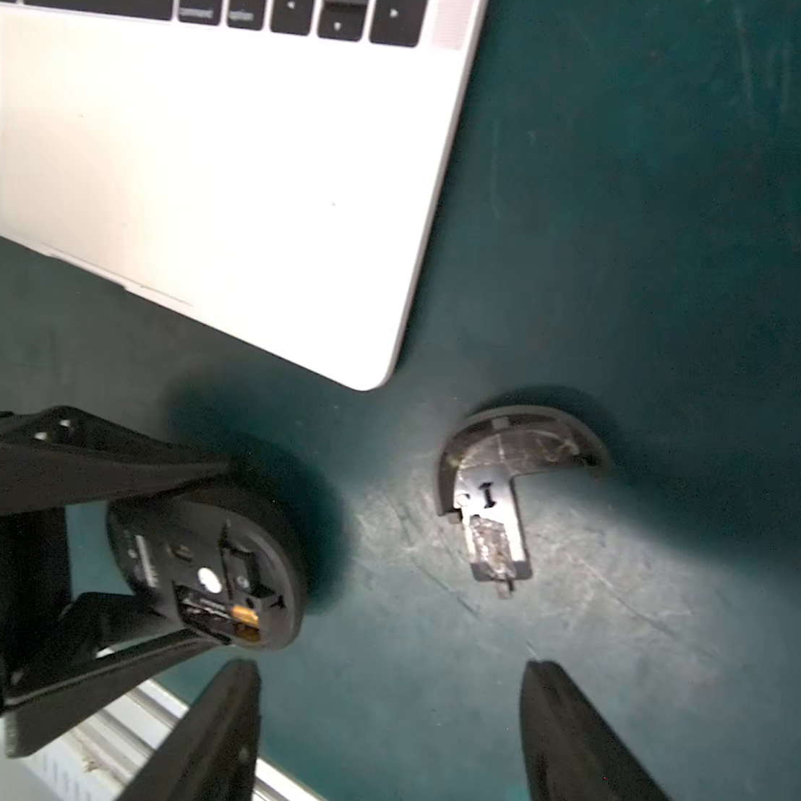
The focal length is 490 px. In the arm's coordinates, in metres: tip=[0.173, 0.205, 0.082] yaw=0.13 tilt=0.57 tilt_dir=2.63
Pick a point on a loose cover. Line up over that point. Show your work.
Loose cover: at (496, 473)
Going straight down, the gripper lands at: (481, 552)
Gap right in the picture: about 0.003 m
Gap up in the picture: about 0.026 m
Picture right, in the arm's axes = (cos(yaw), sin(yaw)) = (cos(0.13), sin(0.13)) = (0.992, 0.130)
Picture up, in the arm's axes = (-sin(yaw), cos(yaw)) = (-0.130, 0.992)
Move = gap right * picture right + gap up * picture up = 0.003 * (0.992, 0.130) + 0.026 * (-0.130, 0.992) = (0.000, 0.026) m
Goal = tip + move = (0.173, 0.205) + (0.000, 0.026) = (0.173, 0.231) m
Distance to move = sqrt(0.000^2 + 0.026^2) = 0.026 m
Already lined up (within 0.02 m)? 0.026 >= 0.02, so no
